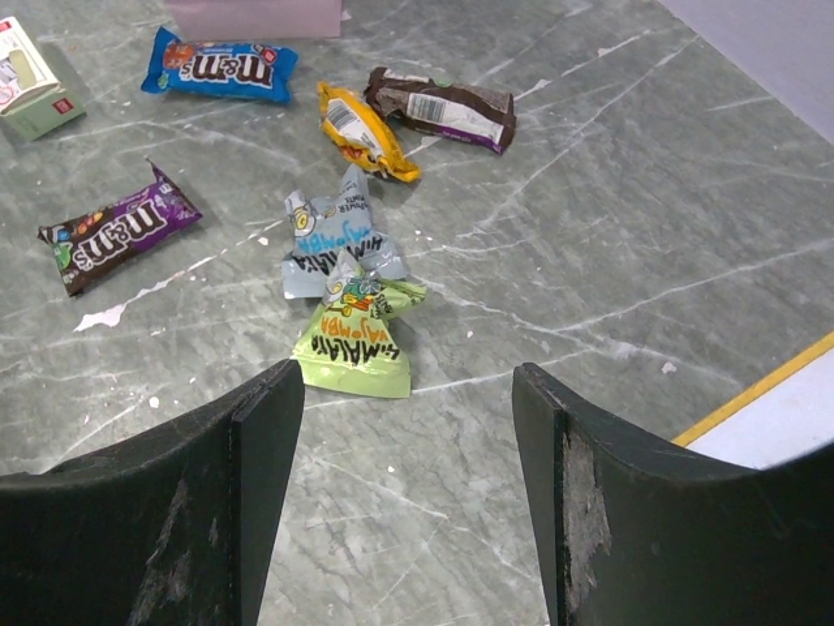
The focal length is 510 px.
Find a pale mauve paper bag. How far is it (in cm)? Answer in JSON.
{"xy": [224, 22], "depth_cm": 47.4}
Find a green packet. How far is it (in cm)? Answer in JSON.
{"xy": [345, 351], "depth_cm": 35.3}
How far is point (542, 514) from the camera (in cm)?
11.7
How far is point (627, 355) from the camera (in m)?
0.36
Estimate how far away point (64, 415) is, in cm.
35.2
